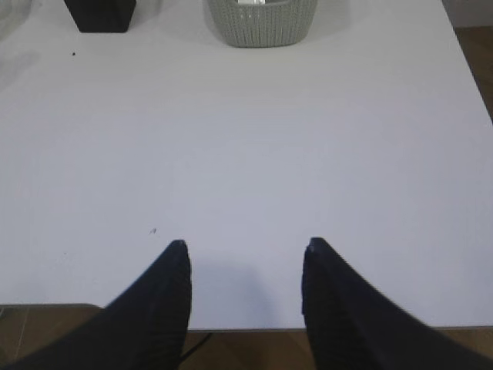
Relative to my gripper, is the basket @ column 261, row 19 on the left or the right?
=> right
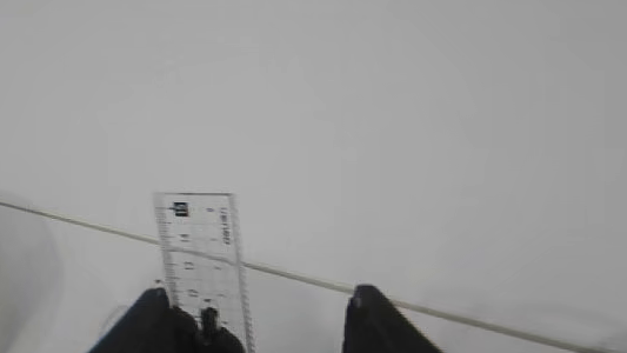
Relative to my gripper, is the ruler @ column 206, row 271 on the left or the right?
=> left
